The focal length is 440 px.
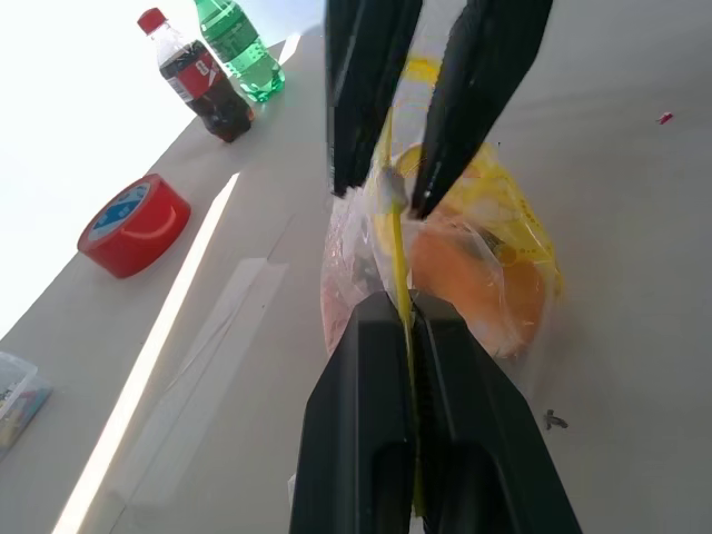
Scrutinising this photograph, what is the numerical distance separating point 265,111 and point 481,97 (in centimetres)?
54.0

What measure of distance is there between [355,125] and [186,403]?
246mm

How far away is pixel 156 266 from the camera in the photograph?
43.5 centimetres

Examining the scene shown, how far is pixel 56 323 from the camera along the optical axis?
1.554ft

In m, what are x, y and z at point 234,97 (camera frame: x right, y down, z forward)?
(-0.148, -0.210, 0.528)

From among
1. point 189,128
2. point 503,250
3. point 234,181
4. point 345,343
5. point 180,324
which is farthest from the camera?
point 189,128

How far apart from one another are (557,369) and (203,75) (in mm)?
487

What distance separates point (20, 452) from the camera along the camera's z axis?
0.337 metres

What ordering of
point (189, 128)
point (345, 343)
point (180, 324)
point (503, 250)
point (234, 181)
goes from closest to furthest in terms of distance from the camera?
1. point (345, 343)
2. point (503, 250)
3. point (180, 324)
4. point (234, 181)
5. point (189, 128)

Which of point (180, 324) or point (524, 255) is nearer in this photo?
point (524, 255)

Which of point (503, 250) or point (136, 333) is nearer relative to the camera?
point (503, 250)

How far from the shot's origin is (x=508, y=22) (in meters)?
0.076

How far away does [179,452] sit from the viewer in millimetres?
247

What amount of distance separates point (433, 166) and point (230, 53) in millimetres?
545

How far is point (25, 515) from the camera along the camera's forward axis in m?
0.282

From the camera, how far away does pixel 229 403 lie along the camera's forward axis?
0.252 meters

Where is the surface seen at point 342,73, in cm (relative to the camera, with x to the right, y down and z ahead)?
(-0.2, -3.4, 7.6)

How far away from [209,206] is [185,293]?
13.1 centimetres

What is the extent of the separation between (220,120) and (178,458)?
16.16 inches

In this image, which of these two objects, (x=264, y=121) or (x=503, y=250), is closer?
(x=503, y=250)

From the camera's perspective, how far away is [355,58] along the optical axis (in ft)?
0.248

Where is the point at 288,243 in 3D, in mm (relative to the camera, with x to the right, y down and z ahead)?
(-51, -21, 333)

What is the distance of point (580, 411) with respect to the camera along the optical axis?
155 mm
